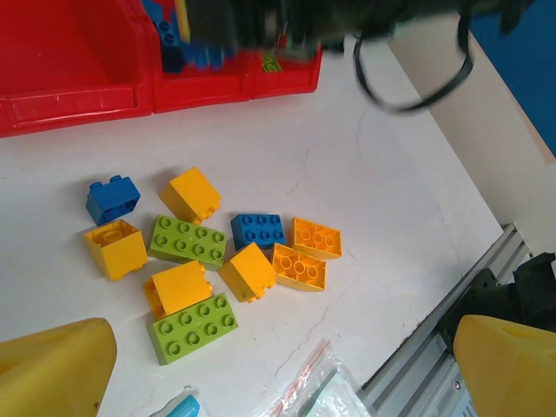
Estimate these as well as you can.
Can you tell how far pixel x=467, y=82 is from the camera? In mm, please. Format: JSON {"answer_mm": 710}
Based on this photo, what's the distance between pixel x=467, y=82 and pixel x=142, y=78? In mm, please. Format: JSON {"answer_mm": 681}
Tell me the distance between the camera and pixel x=12, y=142. In mm, please. Format: JSON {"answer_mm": 263}
Depth estimate for pixel x=142, y=78, please. In mm, please. Format: JSON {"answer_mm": 290}
What depth would a depth sensor at the camera report for pixel x=361, y=90? In mm, please. Format: JSON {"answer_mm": 598}
